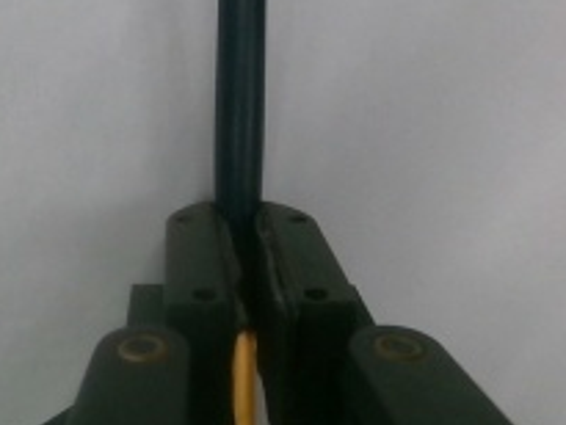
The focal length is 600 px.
> Which lies at the greater depth: the point at <404, 252> or the stick near <238, 78>?
point at <404, 252>
> Compute the depth of the point at <84, 42> in camera coordinates. Report lengths in mm.
103
> Estimate depth: the point at <59, 211>. Report lengths in mm.
103
